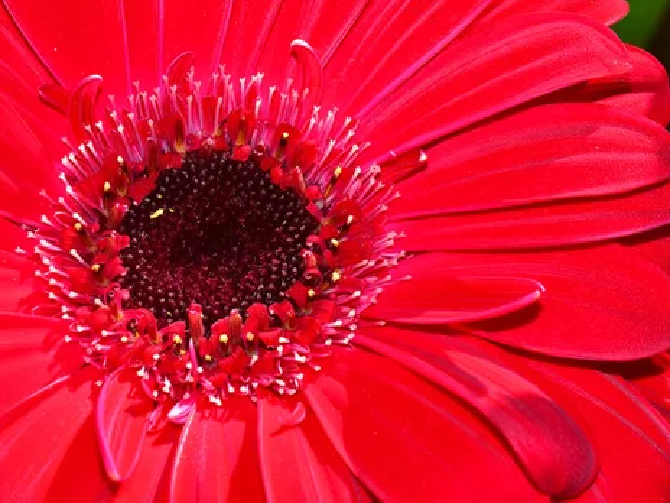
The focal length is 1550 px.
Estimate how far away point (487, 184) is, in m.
0.17
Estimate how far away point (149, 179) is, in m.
0.19
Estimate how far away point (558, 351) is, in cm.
15.1
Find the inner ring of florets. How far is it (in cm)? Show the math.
Pixel: (211, 234)
Endpoints: (44, 217), (396, 258)
Size in pixels = sqrt((396 - 44)**2 + (258 - 217)**2) = 354 px
Physical size ~ 4.1 cm
Depth = focal length * physical size / size in pixels = 1550 * 4.1 / 354 = 18.0 cm
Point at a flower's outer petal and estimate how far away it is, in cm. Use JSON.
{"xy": [540, 159], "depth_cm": 16.2}
